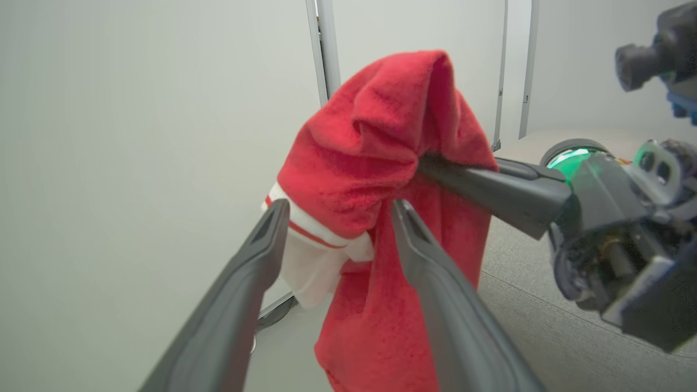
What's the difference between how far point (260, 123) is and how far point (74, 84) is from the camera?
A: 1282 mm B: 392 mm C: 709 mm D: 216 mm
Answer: D
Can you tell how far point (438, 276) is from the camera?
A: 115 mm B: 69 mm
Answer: B
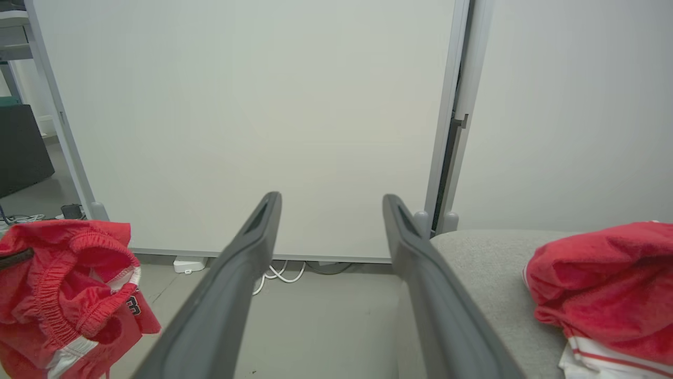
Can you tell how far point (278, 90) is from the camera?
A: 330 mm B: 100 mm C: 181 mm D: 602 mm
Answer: D
